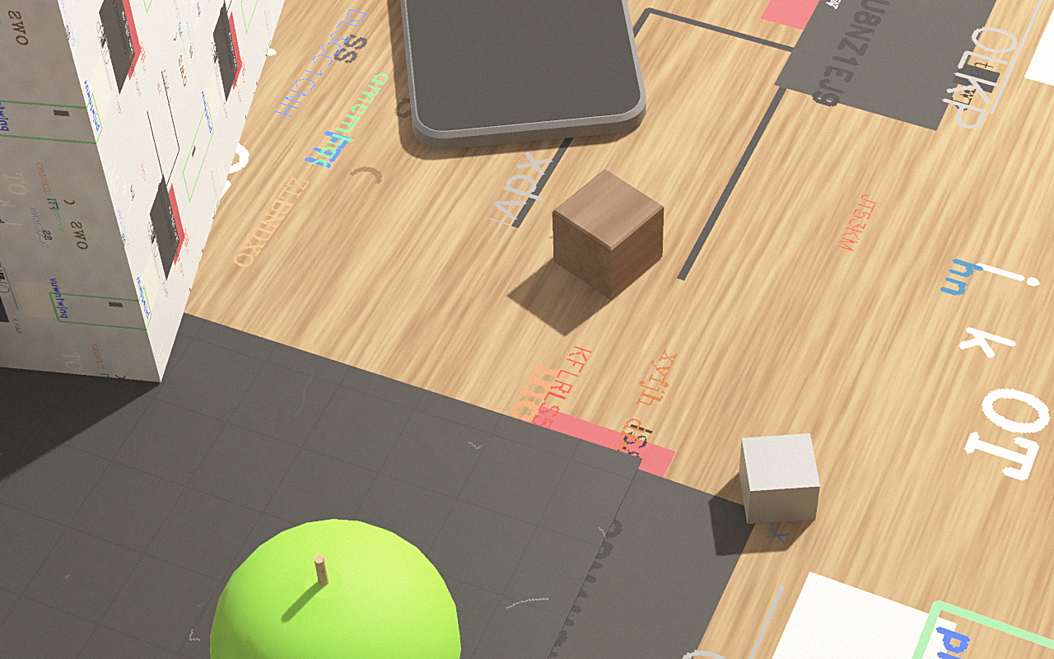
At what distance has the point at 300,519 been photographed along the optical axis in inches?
22.79

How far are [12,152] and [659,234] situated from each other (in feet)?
0.644

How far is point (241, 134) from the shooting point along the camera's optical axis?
678 mm

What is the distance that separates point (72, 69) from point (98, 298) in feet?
0.295

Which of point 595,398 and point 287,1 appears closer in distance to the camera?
point 595,398

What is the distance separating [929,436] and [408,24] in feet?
0.759

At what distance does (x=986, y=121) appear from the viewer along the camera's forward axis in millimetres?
671

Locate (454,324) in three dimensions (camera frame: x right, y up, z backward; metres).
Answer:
(-0.022, 0.002, -0.623)

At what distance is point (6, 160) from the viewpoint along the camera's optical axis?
544 mm

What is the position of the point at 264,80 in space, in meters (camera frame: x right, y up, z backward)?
(-0.088, 0.084, -0.694)

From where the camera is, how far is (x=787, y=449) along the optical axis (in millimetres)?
570

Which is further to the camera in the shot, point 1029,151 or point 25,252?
point 1029,151

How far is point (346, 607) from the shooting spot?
49.3cm

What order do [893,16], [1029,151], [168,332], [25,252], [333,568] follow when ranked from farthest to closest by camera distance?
[893,16] > [1029,151] > [168,332] > [25,252] > [333,568]

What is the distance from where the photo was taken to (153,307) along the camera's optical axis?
1.958 ft

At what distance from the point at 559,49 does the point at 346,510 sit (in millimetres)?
190

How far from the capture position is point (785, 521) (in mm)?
574
